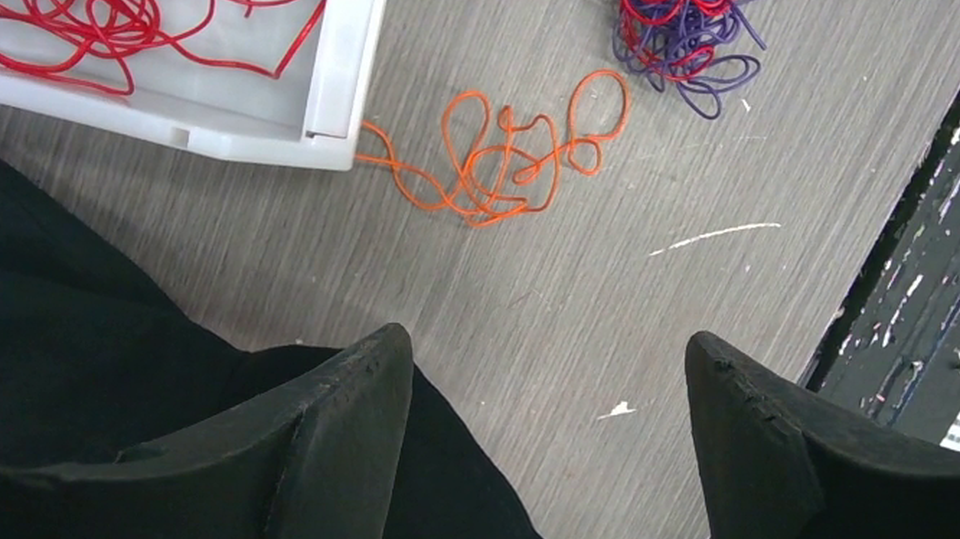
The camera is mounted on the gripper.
If the frame stays fixed, which way must the picture move to put the black garment at <87, 372> in the centre, left or right?
Right

Is a right pan the correct fix for the white bin at <274, 114> being off-centre?
No

